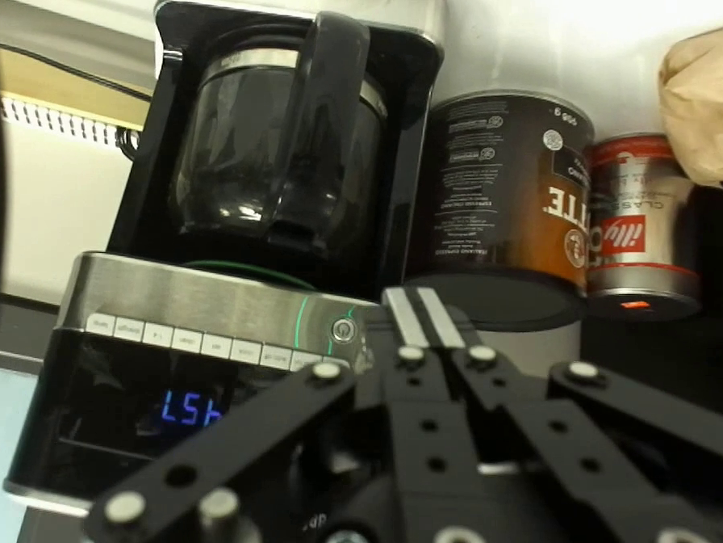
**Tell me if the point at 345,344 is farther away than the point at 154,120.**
no

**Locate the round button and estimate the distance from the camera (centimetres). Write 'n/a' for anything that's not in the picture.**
343,330, 32 centimetres

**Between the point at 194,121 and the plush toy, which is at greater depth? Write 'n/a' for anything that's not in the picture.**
n/a

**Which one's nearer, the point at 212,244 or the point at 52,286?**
the point at 212,244

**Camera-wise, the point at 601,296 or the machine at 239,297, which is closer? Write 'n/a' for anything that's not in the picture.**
the machine at 239,297

